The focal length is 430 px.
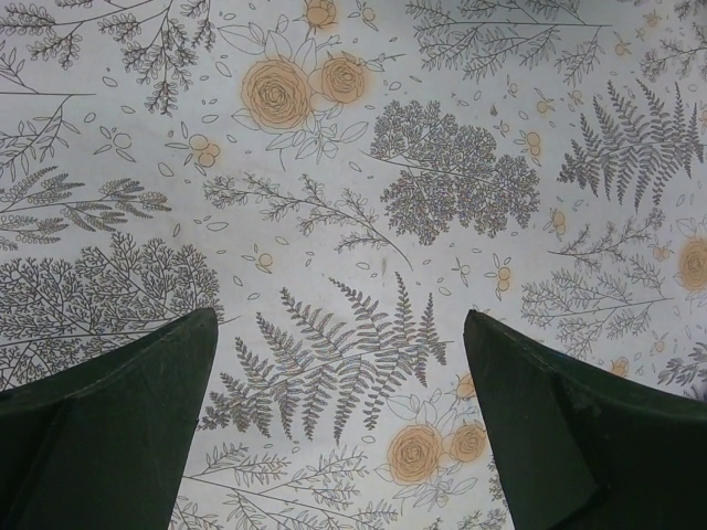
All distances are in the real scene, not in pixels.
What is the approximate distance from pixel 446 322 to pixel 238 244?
142mm

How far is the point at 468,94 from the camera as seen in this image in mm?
281

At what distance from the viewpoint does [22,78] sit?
0.203 metres

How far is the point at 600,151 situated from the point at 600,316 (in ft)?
0.407

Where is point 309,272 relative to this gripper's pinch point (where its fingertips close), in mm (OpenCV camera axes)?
(-19, -16, 104)

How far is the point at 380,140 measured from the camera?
10.36 inches

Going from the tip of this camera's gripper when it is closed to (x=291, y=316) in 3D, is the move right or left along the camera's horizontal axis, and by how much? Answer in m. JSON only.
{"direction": "left", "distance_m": 0.030}

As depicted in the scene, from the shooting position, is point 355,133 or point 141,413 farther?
point 355,133

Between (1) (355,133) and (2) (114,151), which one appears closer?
(2) (114,151)

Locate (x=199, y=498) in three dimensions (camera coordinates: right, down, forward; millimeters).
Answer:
(-81, 128, 239)

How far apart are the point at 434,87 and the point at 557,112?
100mm

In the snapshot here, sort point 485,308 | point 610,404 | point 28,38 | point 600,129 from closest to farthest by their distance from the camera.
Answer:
point 610,404 → point 28,38 → point 485,308 → point 600,129

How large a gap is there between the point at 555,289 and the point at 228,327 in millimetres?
230

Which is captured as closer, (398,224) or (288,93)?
(288,93)

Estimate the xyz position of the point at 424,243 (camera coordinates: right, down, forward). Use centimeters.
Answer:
(5.1, -1.6, 27.6)

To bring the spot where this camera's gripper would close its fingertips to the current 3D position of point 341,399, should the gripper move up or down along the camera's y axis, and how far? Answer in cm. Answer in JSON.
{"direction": "down", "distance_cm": 6.1}

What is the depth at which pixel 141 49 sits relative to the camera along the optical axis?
219 mm

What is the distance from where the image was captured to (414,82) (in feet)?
0.880

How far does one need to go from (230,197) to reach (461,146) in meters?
0.151

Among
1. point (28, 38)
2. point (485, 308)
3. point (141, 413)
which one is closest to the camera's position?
point (141, 413)

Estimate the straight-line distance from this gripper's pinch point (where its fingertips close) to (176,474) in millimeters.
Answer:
67

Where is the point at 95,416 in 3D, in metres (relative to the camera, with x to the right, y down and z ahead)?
(-0.045, 0.027, 0.078)

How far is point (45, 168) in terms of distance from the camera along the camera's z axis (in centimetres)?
20.8

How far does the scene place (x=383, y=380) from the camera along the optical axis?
272 mm

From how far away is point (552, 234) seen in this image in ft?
1.014

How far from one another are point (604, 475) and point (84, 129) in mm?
245

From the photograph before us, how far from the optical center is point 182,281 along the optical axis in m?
0.231
